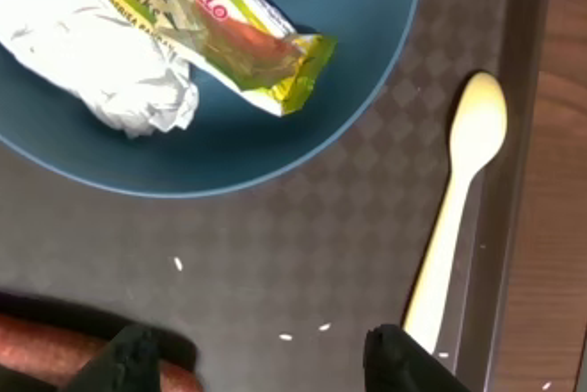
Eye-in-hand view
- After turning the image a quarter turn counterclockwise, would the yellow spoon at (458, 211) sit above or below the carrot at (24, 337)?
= above
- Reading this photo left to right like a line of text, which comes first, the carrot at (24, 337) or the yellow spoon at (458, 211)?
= the carrot
